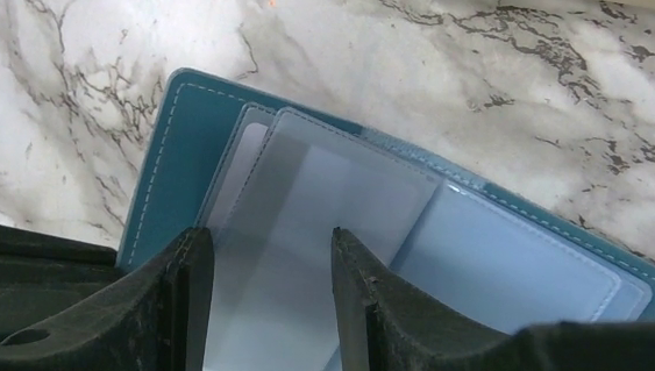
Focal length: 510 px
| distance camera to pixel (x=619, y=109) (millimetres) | 138 |
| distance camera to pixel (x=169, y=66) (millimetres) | 199 |
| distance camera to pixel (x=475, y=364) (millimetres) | 43 |
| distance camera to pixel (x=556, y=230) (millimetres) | 139 |
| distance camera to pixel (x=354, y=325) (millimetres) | 97 |
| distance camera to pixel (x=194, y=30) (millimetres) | 191 |
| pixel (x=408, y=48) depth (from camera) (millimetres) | 159 |
